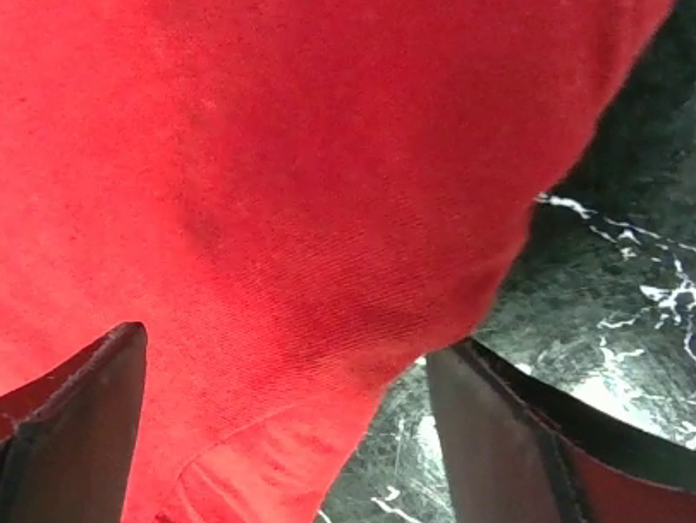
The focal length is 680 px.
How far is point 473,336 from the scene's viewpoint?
0.498ft

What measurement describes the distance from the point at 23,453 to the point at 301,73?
0.252 feet

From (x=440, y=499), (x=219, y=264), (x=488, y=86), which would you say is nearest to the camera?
(x=488, y=86)

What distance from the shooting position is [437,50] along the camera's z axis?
0.358ft

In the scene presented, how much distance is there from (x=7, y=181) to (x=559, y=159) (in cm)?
13.1

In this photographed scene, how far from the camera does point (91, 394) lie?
0.106m

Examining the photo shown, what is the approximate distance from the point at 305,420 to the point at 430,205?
0.068m

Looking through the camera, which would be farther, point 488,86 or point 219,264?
point 219,264

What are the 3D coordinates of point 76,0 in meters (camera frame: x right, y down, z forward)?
(-0.053, -0.051, 0.126)

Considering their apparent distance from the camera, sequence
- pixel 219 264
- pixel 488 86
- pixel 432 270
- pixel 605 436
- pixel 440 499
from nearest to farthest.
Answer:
pixel 605 436
pixel 488 86
pixel 432 270
pixel 219 264
pixel 440 499

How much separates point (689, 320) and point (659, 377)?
16mm

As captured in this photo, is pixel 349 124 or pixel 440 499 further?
pixel 440 499

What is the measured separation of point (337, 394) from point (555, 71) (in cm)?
8.5

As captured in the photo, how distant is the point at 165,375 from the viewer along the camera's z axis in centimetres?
17.7

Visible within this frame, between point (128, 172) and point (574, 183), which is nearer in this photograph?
point (574, 183)

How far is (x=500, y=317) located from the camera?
0.146 metres

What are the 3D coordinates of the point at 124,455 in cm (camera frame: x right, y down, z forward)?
(-4.3, 3.7, 12.7)

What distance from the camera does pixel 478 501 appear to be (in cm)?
11.4

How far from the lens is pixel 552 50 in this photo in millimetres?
104

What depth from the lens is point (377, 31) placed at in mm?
111

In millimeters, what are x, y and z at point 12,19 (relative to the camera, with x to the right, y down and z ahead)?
(-70, -51, 134)

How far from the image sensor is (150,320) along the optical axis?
17.0 cm
